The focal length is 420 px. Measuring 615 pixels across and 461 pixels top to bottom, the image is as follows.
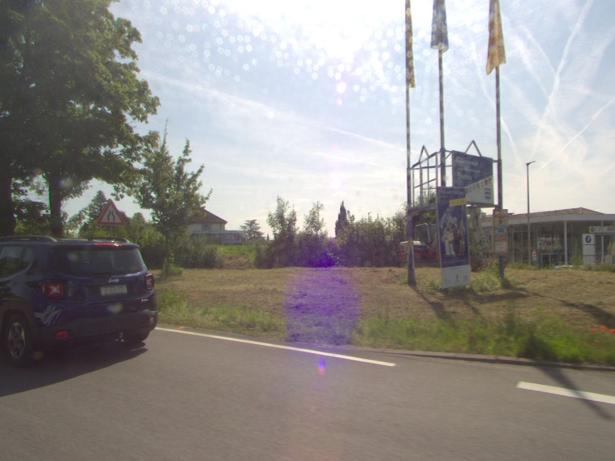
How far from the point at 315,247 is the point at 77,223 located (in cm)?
1589

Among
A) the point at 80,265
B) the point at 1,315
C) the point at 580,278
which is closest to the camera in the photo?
the point at 80,265

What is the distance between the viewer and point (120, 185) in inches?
997

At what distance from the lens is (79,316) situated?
16.4 feet

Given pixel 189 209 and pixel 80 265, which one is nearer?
pixel 80 265

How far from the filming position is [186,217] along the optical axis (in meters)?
19.7

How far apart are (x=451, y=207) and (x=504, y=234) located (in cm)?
315

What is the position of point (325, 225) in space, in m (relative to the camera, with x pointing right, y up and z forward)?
(1.29, 0.35, 29.31)

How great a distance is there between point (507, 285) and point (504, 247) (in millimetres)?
1444

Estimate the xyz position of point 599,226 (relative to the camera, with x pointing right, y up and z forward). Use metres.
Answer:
(36.31, 0.46, 50.63)

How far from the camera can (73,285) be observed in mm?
5205

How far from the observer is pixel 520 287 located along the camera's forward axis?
45.1ft

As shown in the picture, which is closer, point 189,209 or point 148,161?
point 189,209

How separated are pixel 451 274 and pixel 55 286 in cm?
1066

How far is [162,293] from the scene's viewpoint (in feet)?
19.4

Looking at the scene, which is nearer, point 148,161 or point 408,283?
point 408,283

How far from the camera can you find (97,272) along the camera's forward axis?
17.4 ft

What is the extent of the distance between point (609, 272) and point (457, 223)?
739 centimetres

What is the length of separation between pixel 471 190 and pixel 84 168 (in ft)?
55.6

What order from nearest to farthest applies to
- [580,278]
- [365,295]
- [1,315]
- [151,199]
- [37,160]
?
[1,315]
[365,295]
[580,278]
[151,199]
[37,160]

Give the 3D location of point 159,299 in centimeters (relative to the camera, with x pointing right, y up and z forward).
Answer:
(-203, -92, 582)

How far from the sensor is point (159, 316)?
227 inches

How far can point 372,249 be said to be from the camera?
28078 mm
